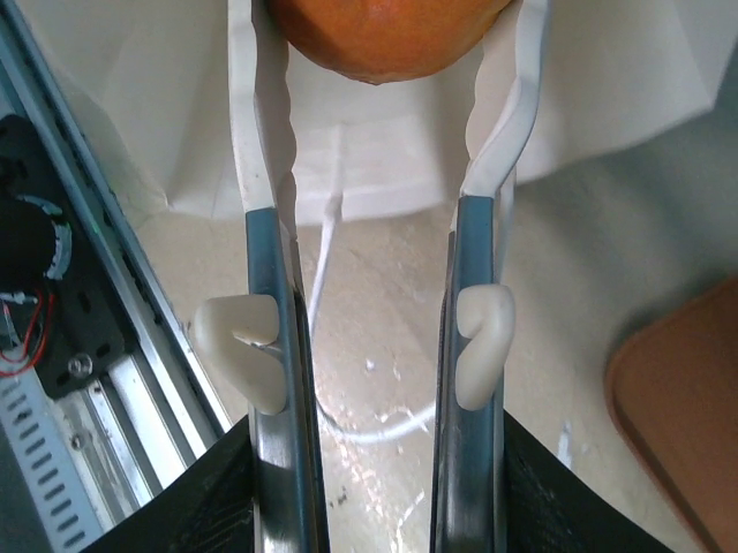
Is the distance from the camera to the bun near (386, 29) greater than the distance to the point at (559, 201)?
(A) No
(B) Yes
A
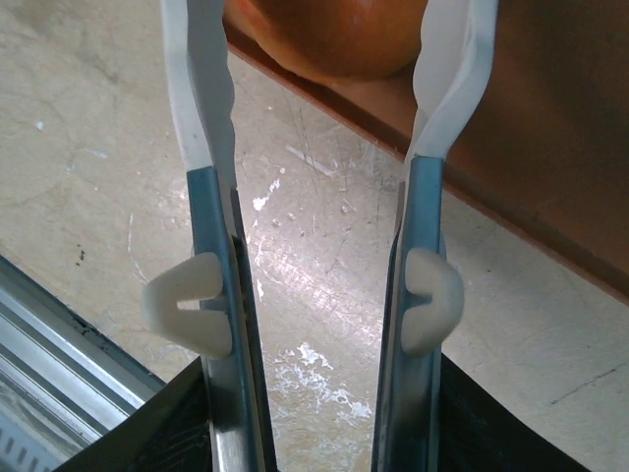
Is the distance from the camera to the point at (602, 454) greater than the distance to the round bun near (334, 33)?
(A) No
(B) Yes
B
